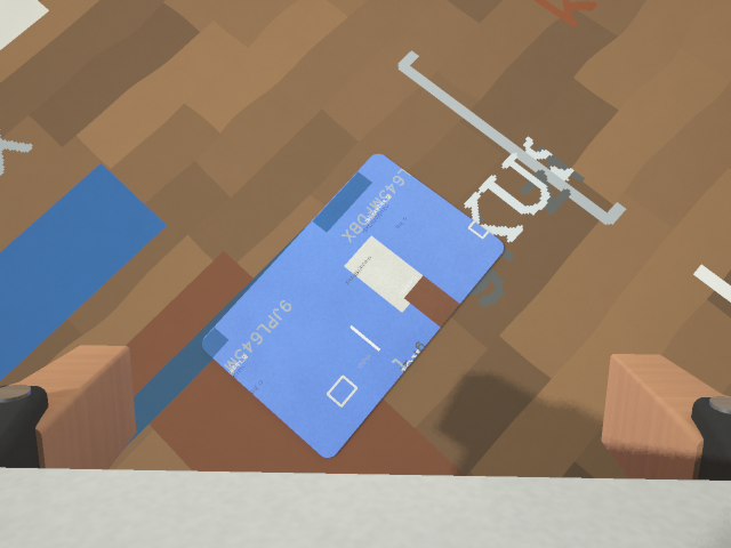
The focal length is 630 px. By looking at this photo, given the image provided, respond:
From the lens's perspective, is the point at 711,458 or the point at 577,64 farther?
the point at 577,64

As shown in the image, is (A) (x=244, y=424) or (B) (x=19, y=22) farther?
(B) (x=19, y=22)

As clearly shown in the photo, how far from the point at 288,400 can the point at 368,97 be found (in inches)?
4.19

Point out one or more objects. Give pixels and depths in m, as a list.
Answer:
- card (352, 303): 0.195 m

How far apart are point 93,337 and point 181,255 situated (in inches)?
1.46

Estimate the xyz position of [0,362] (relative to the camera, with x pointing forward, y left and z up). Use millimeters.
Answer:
(196, 114, -28)

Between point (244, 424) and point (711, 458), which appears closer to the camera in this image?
point (711, 458)

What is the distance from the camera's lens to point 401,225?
0.665 ft

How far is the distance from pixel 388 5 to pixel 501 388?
0.143m

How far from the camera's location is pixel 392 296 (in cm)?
19.6

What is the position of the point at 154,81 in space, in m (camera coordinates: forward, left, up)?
(0.225, 0.075, 0.069)

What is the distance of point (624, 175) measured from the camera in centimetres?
20.5

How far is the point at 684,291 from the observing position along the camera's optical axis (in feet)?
0.631

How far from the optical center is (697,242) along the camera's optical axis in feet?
0.646

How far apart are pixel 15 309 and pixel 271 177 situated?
0.302ft

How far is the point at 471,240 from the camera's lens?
0.200 metres

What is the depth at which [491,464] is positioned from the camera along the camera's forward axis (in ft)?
0.590

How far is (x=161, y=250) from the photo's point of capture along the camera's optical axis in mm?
205
